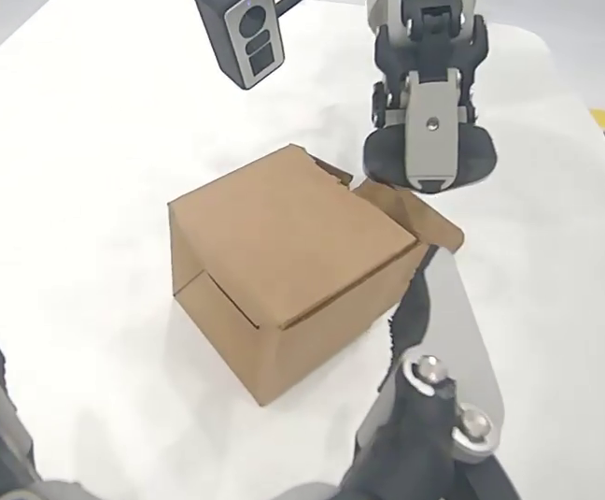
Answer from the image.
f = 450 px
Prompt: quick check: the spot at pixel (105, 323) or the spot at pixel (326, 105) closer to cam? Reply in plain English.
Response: The spot at pixel (105, 323) is nearer the lens.

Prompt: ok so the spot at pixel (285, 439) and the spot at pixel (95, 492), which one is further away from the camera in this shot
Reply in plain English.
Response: My answer is the spot at pixel (285, 439).

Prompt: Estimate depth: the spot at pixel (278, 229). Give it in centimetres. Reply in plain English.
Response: Its depth is about 20.6 centimetres.

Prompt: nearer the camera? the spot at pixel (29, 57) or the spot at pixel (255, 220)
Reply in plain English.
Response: The spot at pixel (255, 220), it seems.

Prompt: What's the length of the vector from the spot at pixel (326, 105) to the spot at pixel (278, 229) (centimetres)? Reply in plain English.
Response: Just about 24.8 centimetres.

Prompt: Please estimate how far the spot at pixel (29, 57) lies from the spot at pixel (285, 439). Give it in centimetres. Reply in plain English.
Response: Straight line: 42.9 centimetres.

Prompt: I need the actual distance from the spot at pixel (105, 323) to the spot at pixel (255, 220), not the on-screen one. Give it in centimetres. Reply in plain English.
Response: 11.1 centimetres or so.

